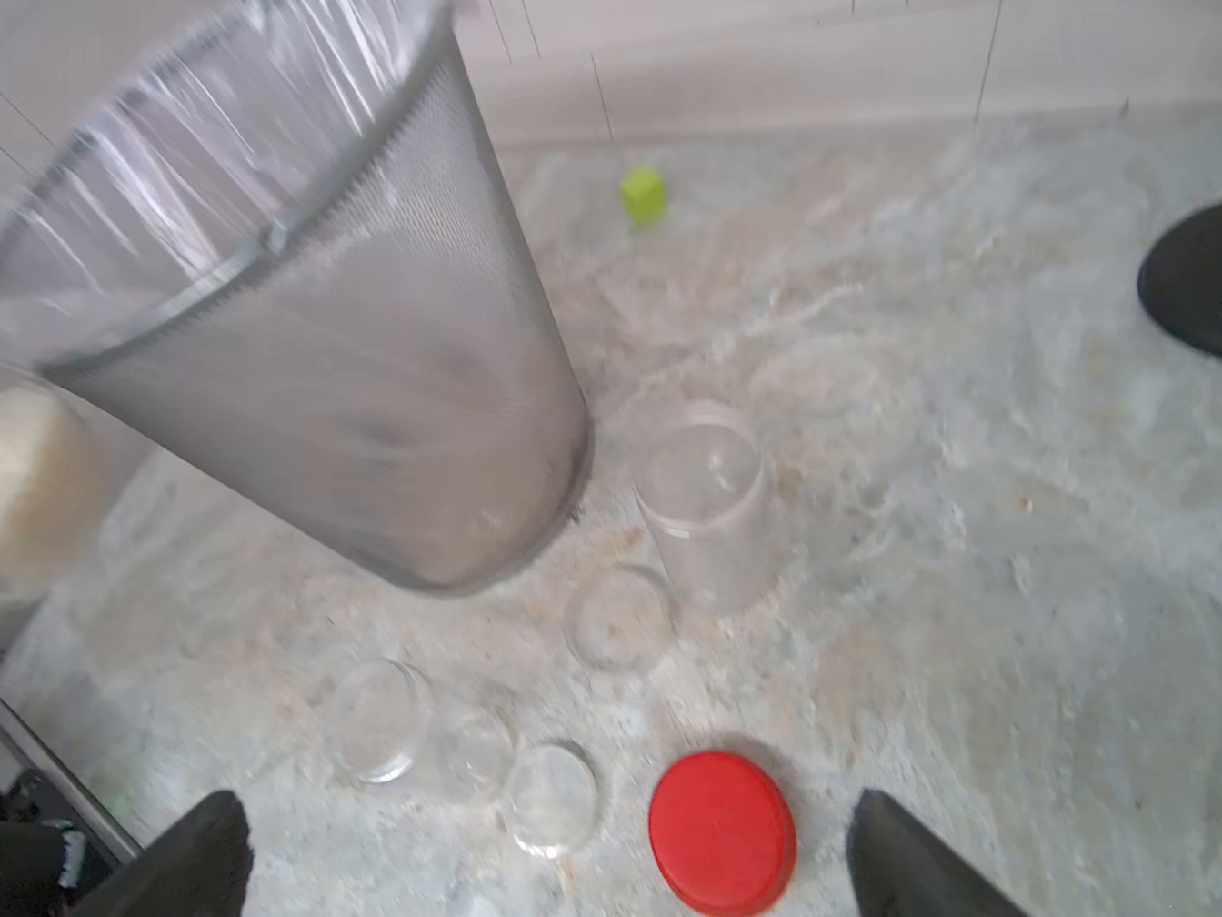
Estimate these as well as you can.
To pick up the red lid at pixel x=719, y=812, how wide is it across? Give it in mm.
68
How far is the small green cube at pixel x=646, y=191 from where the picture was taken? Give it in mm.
540
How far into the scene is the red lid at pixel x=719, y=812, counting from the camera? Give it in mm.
301
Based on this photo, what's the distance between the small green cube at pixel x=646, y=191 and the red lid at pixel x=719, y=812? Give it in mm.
454
